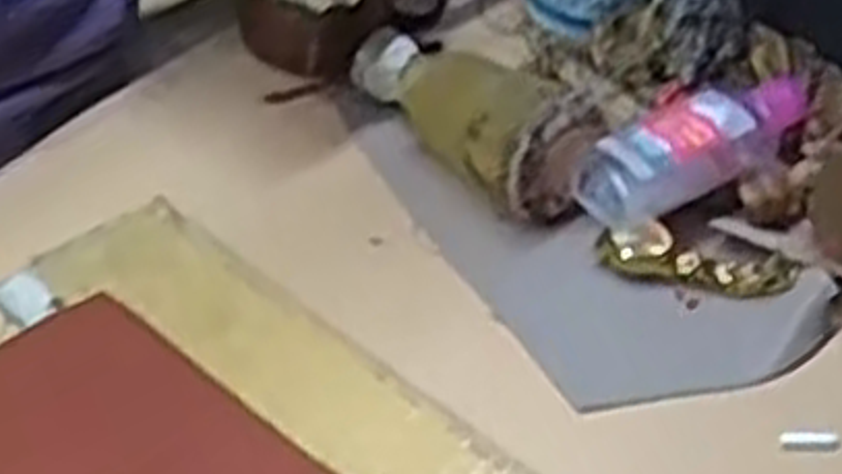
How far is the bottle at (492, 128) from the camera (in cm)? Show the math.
Edges: (366, 41), (576, 208)
True span ~ 12.0 cm
Apparent span = sqrt((576 - 366)**2 + (208 - 41)**2) = 268 px
Focal length ~ 1480 px
Depth = focal length * true span / apparent span = 1480 * 12.0 / 268 = 66.3 cm
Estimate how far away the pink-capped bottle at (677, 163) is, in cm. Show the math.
Edges: (579, 204), (805, 88)
True span ~ 11.0 cm
Apparent span = sqrt((805 - 579)**2 + (204 - 88)**2) = 254 px
Depth = focal length * true span / apparent span = 1480 * 11.0 / 254 = 64.1 cm
